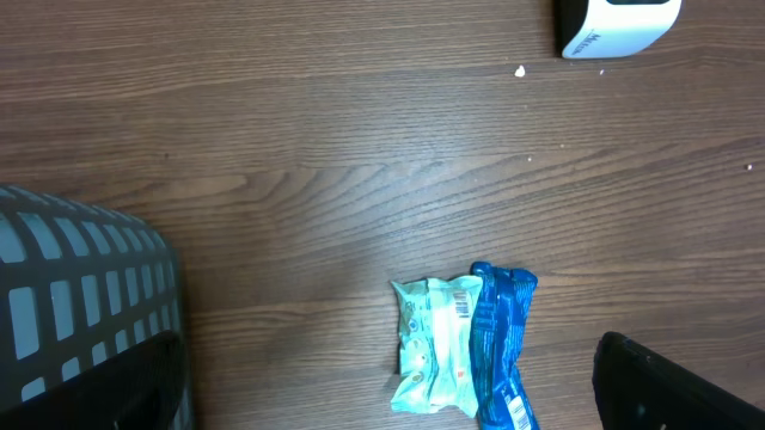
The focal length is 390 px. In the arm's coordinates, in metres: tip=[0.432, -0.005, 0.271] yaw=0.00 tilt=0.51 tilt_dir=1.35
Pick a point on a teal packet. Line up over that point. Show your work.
Teal packet: at (436, 302)
Where the gripper would land: (349, 262)
Error right in the image ≈ 0.079 m
Error up in the image ≈ -0.035 m
Image right, in the arm's axes = (cos(yaw), sin(yaw)) = (cos(0.00), sin(0.00)) = (1.000, 0.000)
Image up, in the arm's axes = (-sin(yaw), cos(yaw)) = (0.000, 1.000)
Move = error right × image right + error up × image up = 0.079 × (1.000, 0.000) + (-0.035) × (0.000, 1.000) = (0.079, -0.035) m
Goal = tip + move = (0.432, -0.005) + (0.079, -0.035) = (0.511, -0.040) m
Distance to move = √(0.079² + (-0.035)²) = 0.086 m
Already lined up (within 0.02 m)? 0.086 ≥ 0.02, so no
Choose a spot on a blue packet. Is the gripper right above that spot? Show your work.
Blue packet: at (516, 278)
Where the gripper would land: (349, 262)
Error right in the image ≈ 0.159 m
Error up in the image ≈ -0.015 m
Image right, in the arm's axes = (cos(yaw), sin(yaw)) = (cos(0.00), sin(0.00)) = (1.000, 0.000)
Image up, in the arm's axes = (-sin(yaw), cos(yaw)) = (0.000, 1.000)
Move = error right × image right + error up × image up = 0.159 × (1.000, 0.000) + (-0.015) × (0.000, 1.000) = (0.159, -0.015) m
Goal = tip + move = (0.432, -0.005) + (0.159, -0.015) = (0.591, -0.020) m
Distance to move = √(0.159² + (-0.015)²) = 0.160 m
Lined up (within 0.02 m)? 0.160 ≥ 0.02, so no
